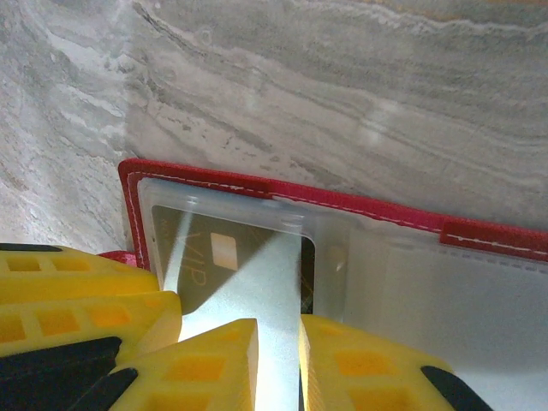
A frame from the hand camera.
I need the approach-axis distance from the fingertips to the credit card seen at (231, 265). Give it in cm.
1.3 cm
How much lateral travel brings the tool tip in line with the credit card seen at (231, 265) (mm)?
Left: 14 mm
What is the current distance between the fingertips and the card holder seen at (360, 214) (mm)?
41 mm
